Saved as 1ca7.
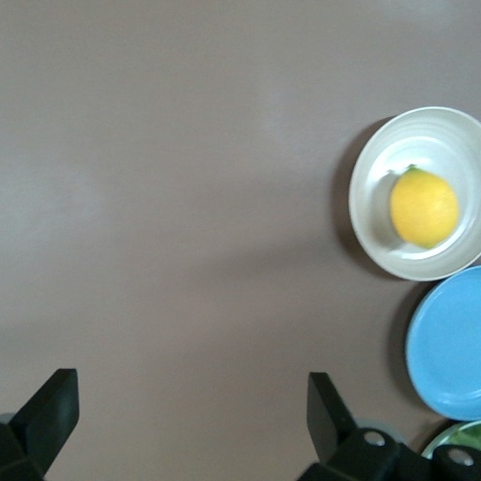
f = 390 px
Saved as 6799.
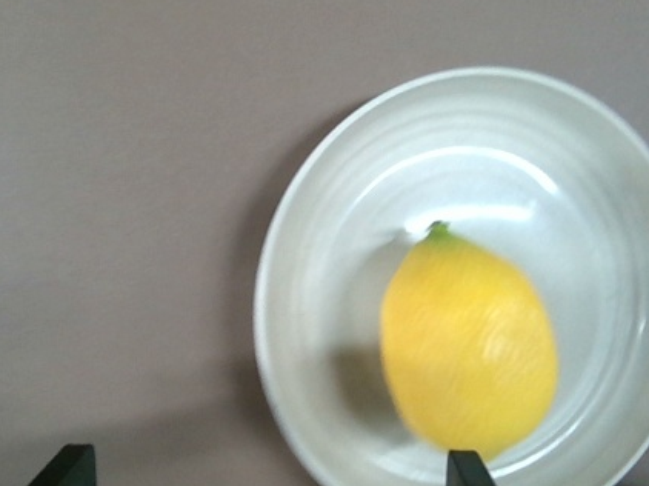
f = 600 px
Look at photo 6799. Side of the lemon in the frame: right.
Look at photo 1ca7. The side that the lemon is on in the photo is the right.
